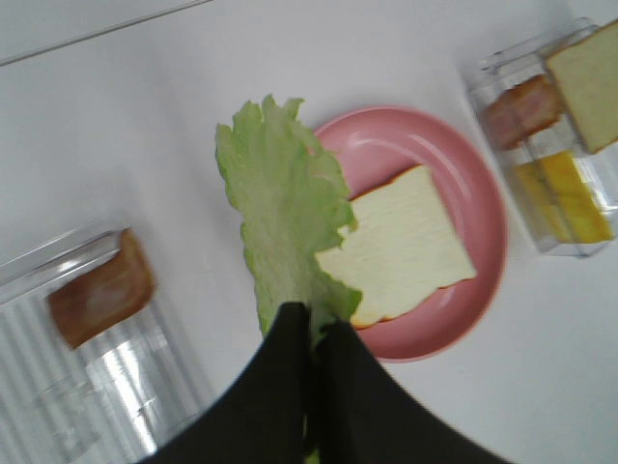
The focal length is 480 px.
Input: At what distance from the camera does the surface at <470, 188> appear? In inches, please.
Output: 17.0
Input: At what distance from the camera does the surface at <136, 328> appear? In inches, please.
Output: 14.0
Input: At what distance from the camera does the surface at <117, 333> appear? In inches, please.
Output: 13.8
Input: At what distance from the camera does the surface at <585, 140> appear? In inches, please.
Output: 19.0
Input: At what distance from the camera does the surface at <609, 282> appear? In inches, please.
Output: 18.8
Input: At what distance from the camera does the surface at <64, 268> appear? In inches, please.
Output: 13.7
